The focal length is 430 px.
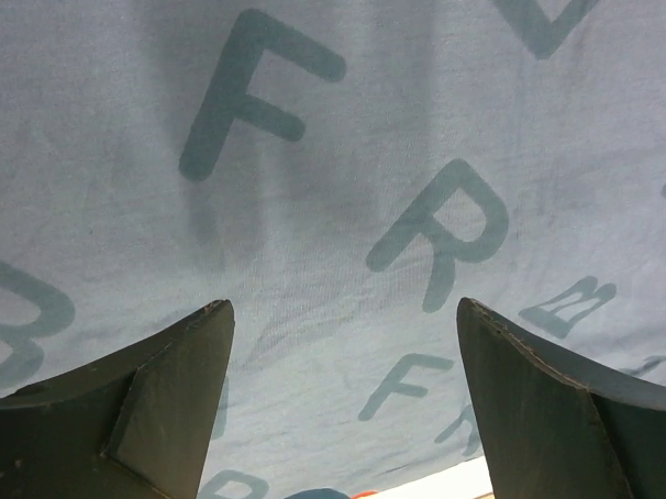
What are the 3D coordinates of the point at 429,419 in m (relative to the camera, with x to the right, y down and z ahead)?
(0.061, 0.108, 0.269)

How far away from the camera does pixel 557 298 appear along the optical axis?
0.235 metres

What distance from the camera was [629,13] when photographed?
0.502 feet

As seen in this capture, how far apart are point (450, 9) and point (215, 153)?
0.088 m

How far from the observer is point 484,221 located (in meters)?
0.189

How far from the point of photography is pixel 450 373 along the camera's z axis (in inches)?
9.69

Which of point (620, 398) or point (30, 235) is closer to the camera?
point (620, 398)

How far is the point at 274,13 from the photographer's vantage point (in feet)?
0.406

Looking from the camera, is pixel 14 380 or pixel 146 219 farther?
pixel 14 380

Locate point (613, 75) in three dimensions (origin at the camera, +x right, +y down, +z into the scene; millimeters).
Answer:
(111, -69, 166)

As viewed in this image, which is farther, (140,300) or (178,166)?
(140,300)

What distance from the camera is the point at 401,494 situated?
319 millimetres

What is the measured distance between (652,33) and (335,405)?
0.716 feet

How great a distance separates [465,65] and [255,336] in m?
0.136

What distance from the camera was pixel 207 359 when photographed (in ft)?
0.398

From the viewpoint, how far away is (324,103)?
14.2 cm

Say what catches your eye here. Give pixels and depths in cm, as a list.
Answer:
- mat [313,187]: 15.8 cm
